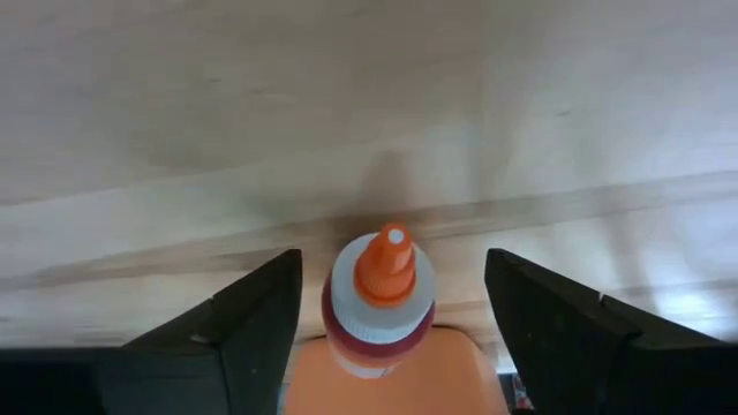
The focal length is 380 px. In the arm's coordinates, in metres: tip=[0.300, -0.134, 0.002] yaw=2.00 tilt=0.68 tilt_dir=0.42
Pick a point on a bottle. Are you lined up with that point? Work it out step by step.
Bottle: pixel (381, 301)
Going straight down, the gripper lands at: (403, 270)
Offset right in the picture: about -0.007 m
Offset up in the picture: about 0.013 m, ignoring height (the point only appears below the landing spot because of the viewpoint)
Picture right, in the arm's axes = (cos(yaw), sin(yaw)) = (cos(2.00), sin(2.00)) = (-0.416, 0.909)
Picture up, in the arm's axes = (-sin(yaw), cos(yaw)) = (-0.909, -0.416)
Move = offset right * picture right + offset up * picture up = -0.007 * (-0.416, 0.909) + 0.013 * (-0.909, -0.416) = (-0.009, -0.012) m
New position = tip + move = (0.300, -0.134) + (-0.009, -0.012) = (0.291, -0.146) m
Length of the move = sqrt((-0.009)^2 + (-0.012)^2) = 0.015 m
Lined up (within 0.02 m)? 0.015 < 0.02, so yes
